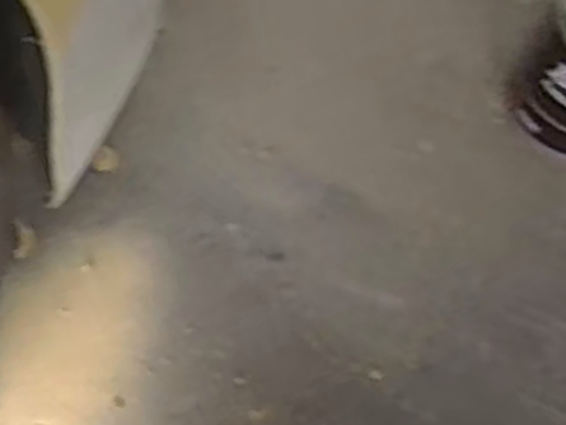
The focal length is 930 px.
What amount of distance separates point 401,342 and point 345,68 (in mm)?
294

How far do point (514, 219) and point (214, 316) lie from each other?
336 mm

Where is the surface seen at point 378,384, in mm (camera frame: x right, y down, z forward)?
(90, 166, 901)

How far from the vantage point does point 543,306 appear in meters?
0.976

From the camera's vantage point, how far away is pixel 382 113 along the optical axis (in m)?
1.009

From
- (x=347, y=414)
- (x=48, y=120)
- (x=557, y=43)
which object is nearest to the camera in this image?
(x=48, y=120)

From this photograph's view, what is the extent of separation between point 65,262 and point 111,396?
14.7 cm

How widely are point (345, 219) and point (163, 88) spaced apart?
236mm

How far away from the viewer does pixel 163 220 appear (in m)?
0.948

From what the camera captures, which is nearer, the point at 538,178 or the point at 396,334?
the point at 396,334

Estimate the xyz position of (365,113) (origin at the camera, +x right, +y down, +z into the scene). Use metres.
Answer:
(0.084, -0.102, 1.000)

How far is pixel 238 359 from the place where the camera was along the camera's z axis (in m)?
0.888

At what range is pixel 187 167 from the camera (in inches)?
38.30

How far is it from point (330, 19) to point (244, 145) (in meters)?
0.160

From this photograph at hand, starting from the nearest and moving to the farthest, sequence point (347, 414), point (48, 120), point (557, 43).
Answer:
point (48, 120)
point (347, 414)
point (557, 43)

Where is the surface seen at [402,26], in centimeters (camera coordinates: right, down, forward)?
(12.4, -19.8, 103.3)

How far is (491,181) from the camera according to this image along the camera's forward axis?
1026 mm

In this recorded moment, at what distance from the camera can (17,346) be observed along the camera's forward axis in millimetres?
848

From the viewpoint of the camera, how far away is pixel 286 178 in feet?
3.236

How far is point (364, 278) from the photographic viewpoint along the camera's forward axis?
947 millimetres

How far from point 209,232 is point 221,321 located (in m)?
0.098

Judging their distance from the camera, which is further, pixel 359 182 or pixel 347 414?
pixel 359 182
